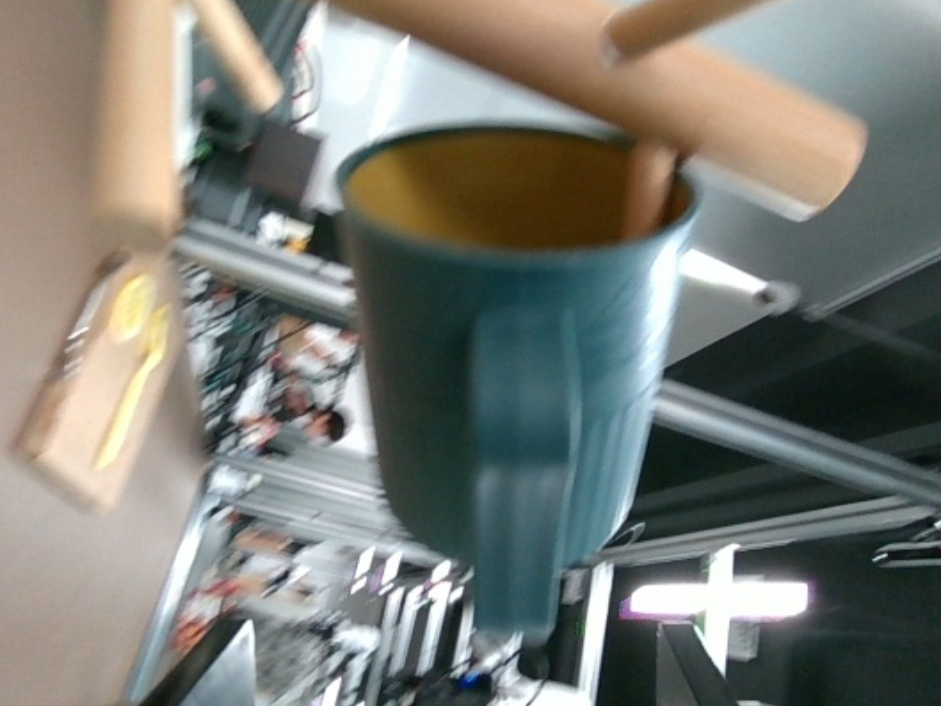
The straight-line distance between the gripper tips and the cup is 7 cm.
